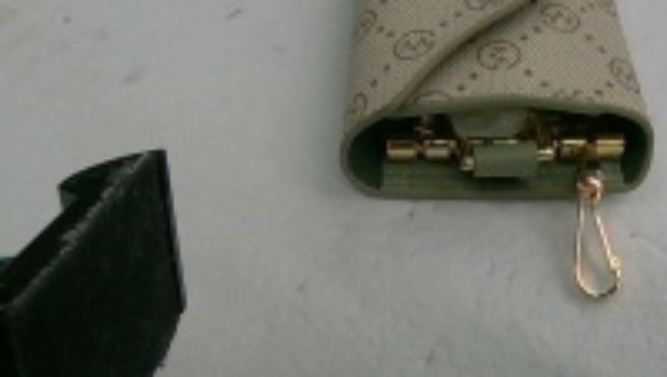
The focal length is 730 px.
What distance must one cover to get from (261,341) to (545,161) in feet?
0.218

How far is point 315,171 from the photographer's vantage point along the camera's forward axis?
159 millimetres

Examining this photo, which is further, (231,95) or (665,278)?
(231,95)

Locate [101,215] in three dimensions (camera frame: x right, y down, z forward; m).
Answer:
(-0.026, 0.003, 0.084)

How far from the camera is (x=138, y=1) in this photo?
20.2cm

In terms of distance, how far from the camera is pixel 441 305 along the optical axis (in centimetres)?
13.6

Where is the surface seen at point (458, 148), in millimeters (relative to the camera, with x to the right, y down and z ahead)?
(25, -8, 145)

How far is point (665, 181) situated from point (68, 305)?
12.3 centimetres

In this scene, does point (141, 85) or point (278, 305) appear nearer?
point (278, 305)

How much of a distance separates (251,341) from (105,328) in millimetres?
54

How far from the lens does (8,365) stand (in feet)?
0.219

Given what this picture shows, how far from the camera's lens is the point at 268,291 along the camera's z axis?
141mm

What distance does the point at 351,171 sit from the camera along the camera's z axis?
5.81 inches

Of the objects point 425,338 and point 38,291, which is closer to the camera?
point 38,291

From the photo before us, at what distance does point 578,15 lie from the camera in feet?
0.486

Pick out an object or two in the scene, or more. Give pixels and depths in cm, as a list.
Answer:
- beige key case [495, 15]: 13.8 cm

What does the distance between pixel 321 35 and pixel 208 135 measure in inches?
1.65

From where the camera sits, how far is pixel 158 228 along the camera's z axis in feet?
0.325
